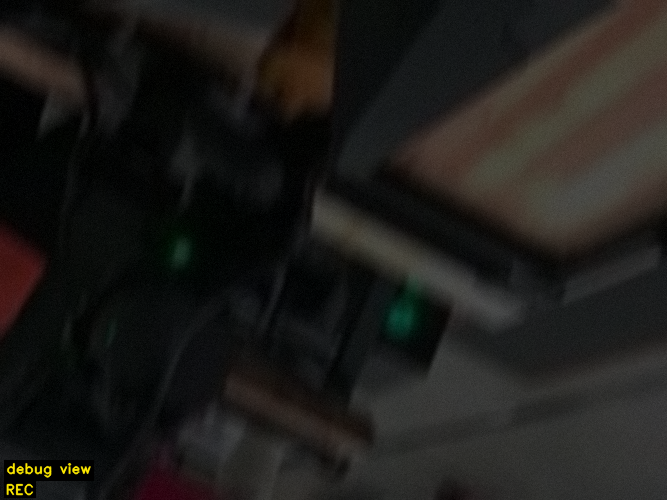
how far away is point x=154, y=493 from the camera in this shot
About 2.20 meters.

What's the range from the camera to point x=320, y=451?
About 2.01 meters.

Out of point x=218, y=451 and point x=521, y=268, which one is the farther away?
Point x=218, y=451.

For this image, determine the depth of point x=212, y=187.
About 0.50 meters.

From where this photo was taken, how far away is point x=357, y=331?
About 2.26 meters.

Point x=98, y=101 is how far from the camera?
About 0.76 meters.

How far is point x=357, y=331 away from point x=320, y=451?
About 0.36 meters.

